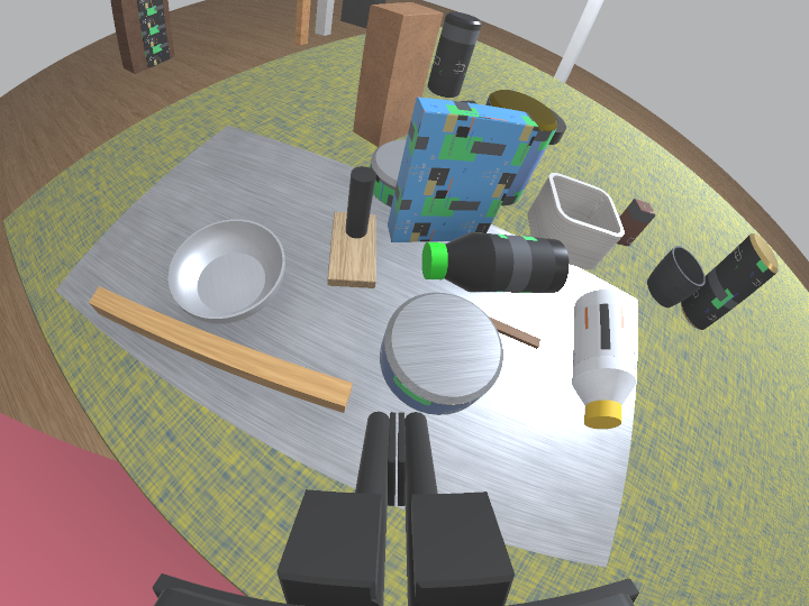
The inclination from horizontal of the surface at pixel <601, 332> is 41 degrees.
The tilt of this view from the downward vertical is 33 degrees.
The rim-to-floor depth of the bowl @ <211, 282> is 23 millimetres.
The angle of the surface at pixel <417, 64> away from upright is 0 degrees.
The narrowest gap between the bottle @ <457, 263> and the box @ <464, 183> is 18 millimetres.
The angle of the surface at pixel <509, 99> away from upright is 90 degrees.
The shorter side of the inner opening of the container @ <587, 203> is 66 millimetres.
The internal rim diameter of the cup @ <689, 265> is 52 millimetres.
